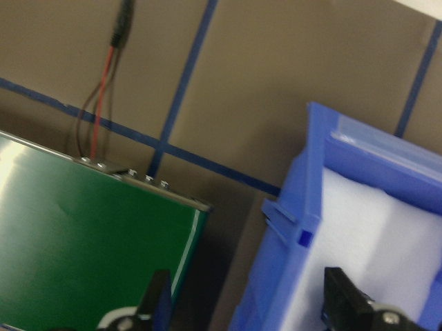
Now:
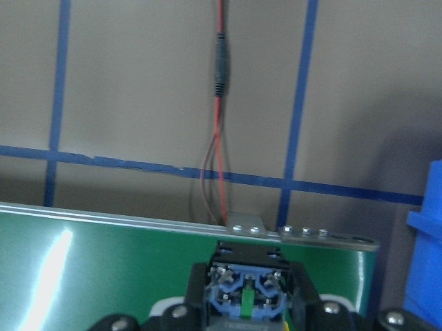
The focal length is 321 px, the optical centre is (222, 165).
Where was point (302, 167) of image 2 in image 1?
[178, 134]
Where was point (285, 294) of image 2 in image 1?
moved
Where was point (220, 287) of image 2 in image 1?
moved
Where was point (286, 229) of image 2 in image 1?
[131, 172]
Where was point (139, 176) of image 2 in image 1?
[24, 102]
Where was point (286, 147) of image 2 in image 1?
[168, 111]
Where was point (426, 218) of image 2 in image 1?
[271, 204]
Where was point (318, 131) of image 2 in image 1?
[200, 104]
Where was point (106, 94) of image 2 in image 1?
[13, 18]
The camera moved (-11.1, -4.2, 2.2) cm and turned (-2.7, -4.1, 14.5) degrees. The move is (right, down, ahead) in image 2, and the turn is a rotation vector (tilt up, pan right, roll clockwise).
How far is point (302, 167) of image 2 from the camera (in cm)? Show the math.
In image 1: (178, 134)
Lens distortion: small
With the camera's turn undone = (178, 134) rotated by (2.7, 4.1, -14.5) degrees = (193, 128)
Parallax in x = 193 - 302 = -109 px
Pixels from centre = 193 - 222 = -29 px
Depth = (focal length * move right - pixels from centre * move ahead) / parallax = (321 * (-11.1) - (-29) * 2.2) / (-109) = (-3563.1 - (-63.8)) / (-109) = -3499.3 / (-109) = 32.1 cm
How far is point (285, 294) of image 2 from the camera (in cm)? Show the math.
In image 1: it moved, so can't triangulate
Estimated depth: about 14.7 cm
